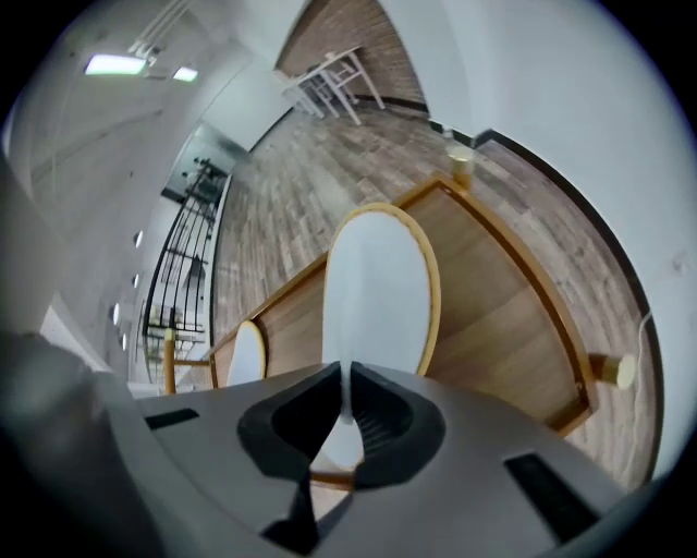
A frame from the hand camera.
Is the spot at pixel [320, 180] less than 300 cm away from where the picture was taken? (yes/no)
Yes.

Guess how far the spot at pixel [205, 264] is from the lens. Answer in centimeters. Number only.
258.6

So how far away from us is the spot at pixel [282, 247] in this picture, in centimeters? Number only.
147.7

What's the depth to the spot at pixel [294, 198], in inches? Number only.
63.0

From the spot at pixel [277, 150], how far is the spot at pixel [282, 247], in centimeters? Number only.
254.9

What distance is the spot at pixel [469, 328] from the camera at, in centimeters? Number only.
11.9

